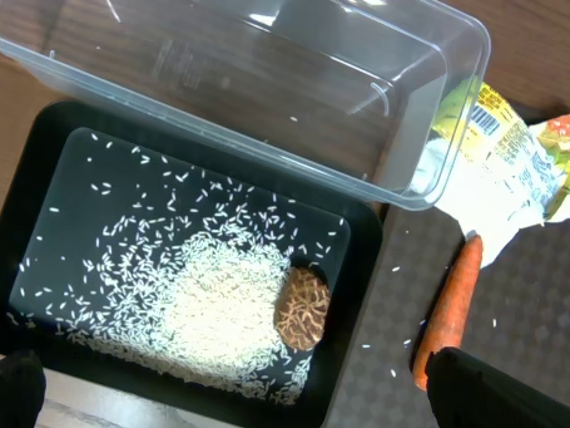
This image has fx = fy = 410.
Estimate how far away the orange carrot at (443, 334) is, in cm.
34.7
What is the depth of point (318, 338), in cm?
31.7
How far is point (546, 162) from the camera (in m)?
0.338
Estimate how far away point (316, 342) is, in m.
0.317
